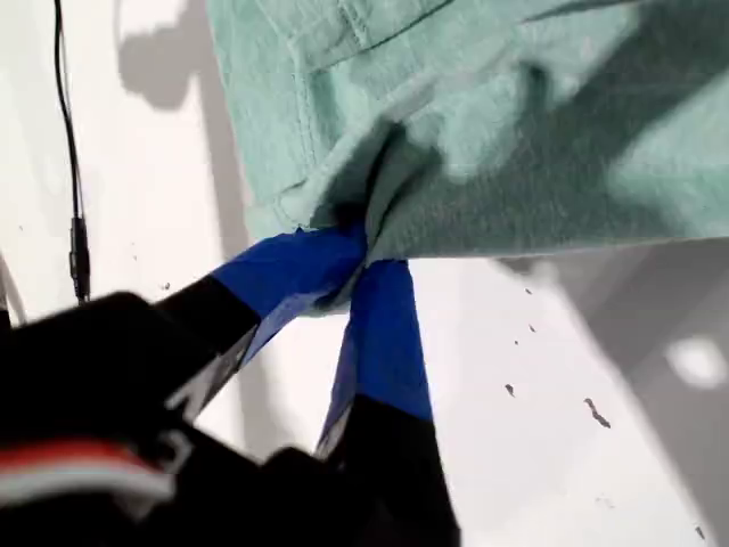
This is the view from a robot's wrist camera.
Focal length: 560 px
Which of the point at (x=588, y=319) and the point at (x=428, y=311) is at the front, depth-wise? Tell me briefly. The point at (x=588, y=319).
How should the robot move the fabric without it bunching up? Grip it by an edge and move it slowly, smoothing out any folds as it is laid down.
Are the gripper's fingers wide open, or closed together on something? Closed on something
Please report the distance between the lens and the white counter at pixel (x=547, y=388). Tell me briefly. 0.204m or so.
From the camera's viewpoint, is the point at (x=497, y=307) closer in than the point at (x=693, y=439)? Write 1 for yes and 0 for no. 0
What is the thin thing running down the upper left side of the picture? A black cable
